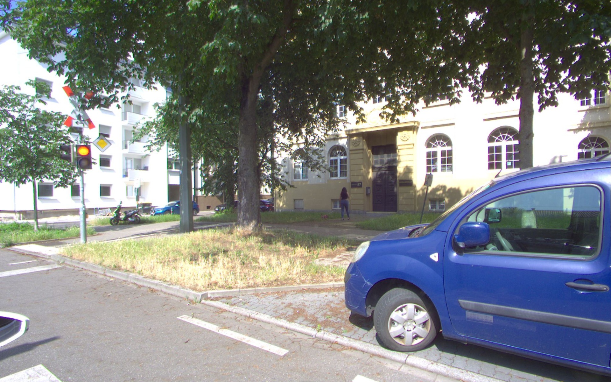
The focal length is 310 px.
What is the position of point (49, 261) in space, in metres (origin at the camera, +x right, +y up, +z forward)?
(-6.10, -1.48, 7.43)

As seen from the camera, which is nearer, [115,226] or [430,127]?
[115,226]

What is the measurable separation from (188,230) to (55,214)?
23038mm

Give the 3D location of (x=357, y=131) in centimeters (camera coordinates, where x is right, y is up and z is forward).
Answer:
(339, 410, 2042)

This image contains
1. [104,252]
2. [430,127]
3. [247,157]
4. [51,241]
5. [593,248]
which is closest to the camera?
[593,248]

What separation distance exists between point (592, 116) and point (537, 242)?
22.6 m

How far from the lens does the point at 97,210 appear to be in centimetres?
3012

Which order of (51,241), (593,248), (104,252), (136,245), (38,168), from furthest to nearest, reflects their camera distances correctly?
(38,168), (51,241), (136,245), (104,252), (593,248)

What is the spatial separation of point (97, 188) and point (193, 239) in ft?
87.8

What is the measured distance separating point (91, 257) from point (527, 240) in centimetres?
814

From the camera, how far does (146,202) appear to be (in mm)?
31482

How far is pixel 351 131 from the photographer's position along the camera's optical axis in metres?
20.6

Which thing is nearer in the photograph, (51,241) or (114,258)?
(114,258)

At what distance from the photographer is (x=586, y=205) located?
3324 mm

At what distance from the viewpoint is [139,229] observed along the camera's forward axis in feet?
46.6

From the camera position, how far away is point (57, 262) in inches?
288

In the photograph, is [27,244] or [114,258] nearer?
[114,258]

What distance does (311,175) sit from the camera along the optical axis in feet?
76.2

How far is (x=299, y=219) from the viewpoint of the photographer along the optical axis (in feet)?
50.8

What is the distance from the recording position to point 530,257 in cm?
363

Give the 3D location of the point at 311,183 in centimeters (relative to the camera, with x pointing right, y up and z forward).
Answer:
(43, 95, 2323)

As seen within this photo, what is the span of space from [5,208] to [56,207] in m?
4.22

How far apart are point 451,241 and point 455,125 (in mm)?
17178
